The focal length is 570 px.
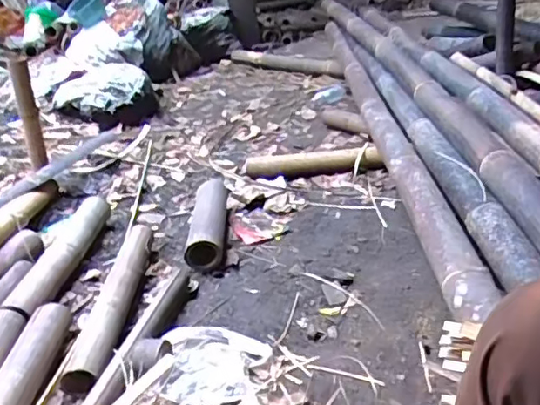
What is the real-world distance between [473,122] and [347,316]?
25.03 inches

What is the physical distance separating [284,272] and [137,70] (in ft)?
4.700

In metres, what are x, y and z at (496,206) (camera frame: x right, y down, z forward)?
(0.447, 0.009, 1.091)

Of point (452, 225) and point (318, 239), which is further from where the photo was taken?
point (318, 239)

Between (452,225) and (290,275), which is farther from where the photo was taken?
(290,275)

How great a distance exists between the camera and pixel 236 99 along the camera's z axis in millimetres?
2565

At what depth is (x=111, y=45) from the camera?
263.1 cm

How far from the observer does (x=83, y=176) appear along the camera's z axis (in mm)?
1871

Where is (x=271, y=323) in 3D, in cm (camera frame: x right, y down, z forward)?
(0.3, 23.7, 112.0)

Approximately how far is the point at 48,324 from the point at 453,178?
2.902 feet

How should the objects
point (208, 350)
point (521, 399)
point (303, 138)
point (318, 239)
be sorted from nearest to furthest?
1. point (521, 399)
2. point (208, 350)
3. point (318, 239)
4. point (303, 138)

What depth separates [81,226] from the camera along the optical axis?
4.663 feet

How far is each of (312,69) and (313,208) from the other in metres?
1.524

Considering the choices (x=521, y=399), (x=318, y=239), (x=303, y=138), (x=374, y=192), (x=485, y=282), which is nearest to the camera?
(x=521, y=399)

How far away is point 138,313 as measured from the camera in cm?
121.8

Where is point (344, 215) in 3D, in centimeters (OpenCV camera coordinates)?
(19.4, 3.4, 146.7)

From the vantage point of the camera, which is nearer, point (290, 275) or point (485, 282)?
point (485, 282)

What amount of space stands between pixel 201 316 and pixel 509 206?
654 millimetres

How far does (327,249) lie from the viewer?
132.1cm

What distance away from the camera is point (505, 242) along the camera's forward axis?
994mm

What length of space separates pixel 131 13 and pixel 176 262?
5.739 ft

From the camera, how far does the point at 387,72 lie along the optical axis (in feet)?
6.455

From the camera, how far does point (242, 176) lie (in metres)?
1.686
